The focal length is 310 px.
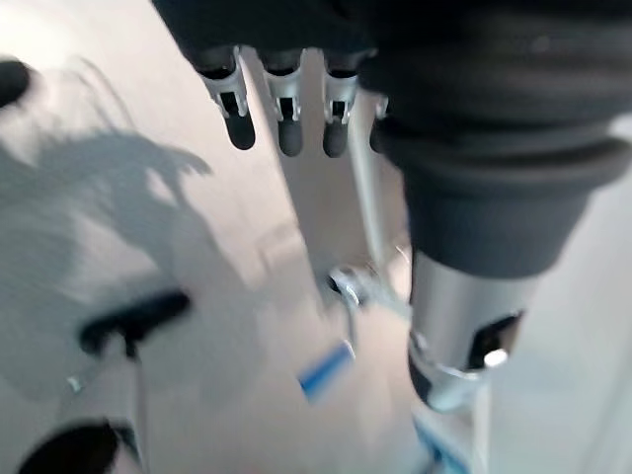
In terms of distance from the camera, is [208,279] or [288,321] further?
[288,321]

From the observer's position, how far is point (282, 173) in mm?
754

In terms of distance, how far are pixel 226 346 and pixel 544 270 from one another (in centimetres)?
81.2

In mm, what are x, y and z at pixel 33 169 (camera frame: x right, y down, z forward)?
(-472, -139, 502)

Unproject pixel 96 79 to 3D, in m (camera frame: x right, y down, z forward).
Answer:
(-0.376, -0.291, 0.513)

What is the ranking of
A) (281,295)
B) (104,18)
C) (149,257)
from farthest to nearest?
(281,295), (149,257), (104,18)

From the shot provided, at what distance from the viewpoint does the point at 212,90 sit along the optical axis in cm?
13.8

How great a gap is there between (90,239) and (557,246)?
69.3 centimetres

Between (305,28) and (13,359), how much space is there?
0.775 m

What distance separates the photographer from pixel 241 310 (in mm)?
803

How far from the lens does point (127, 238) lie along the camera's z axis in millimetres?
609

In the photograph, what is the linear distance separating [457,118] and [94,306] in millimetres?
734

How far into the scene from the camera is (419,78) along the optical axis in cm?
6.3

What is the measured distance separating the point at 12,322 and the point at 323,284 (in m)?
0.686

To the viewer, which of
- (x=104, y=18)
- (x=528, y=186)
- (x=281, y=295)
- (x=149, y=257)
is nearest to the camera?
(x=528, y=186)

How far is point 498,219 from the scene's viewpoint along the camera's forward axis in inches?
2.99

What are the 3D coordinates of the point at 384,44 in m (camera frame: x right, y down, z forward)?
(0.013, -0.043, 0.063)

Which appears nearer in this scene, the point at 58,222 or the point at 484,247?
the point at 484,247

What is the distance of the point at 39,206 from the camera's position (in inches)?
20.43

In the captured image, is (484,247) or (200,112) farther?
(200,112)

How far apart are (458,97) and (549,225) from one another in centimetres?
4.0

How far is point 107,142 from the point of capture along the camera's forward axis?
21.51 inches

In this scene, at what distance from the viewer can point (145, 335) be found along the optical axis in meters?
0.664
